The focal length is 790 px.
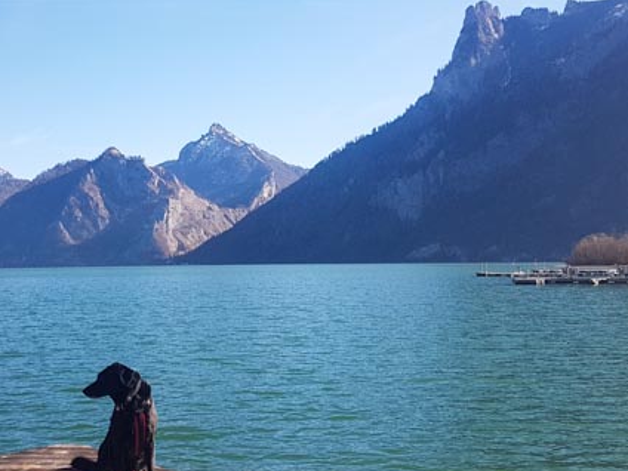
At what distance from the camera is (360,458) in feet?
80.0

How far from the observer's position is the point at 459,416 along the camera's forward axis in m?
31.0

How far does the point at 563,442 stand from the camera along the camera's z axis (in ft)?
86.9

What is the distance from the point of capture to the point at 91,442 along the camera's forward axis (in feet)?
88.4

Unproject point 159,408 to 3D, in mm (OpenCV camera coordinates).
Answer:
(-6640, 7403, 33230)

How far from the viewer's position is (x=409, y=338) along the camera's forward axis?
6134 cm

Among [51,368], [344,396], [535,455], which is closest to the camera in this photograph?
[535,455]

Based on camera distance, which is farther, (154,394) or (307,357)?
(307,357)

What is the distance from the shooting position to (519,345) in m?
56.3

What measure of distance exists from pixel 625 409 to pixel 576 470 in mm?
10537

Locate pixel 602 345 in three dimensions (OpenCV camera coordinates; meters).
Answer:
(19.86, 7.70, 56.02)

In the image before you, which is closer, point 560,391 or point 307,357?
point 560,391

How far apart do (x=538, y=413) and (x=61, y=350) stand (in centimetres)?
3622

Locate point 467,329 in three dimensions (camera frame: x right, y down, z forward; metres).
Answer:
(13.09, 8.14, 68.76)

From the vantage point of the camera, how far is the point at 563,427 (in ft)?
94.8

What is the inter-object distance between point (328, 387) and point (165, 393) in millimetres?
7883

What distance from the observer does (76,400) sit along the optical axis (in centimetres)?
3518

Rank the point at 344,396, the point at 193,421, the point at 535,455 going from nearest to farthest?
the point at 535,455 < the point at 193,421 < the point at 344,396

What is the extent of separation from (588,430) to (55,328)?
5829 centimetres

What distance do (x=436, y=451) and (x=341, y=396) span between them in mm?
10753

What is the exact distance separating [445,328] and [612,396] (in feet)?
113

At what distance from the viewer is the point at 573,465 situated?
23452mm

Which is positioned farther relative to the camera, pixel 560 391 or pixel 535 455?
pixel 560 391
